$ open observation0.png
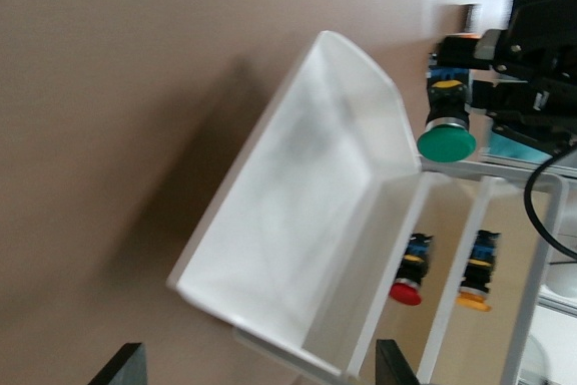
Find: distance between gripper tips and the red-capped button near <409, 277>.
Around 29.4 centimeters to the red-capped button near <409, 277>.
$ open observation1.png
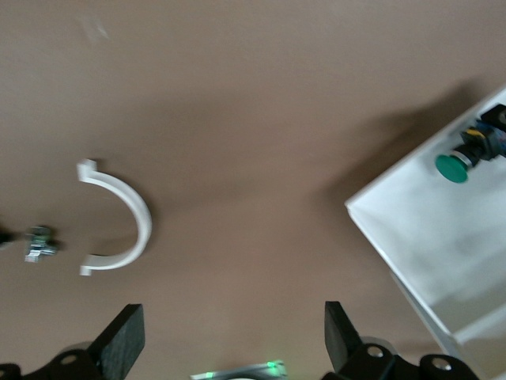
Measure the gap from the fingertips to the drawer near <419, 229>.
The fingertips are 40.4 centimeters from the drawer near <419, 229>.
